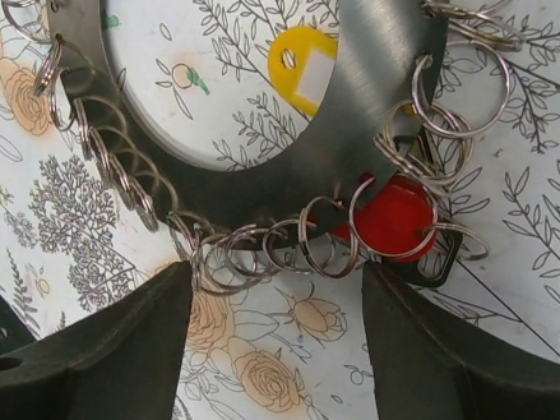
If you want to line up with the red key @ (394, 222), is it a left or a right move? Easy: right.
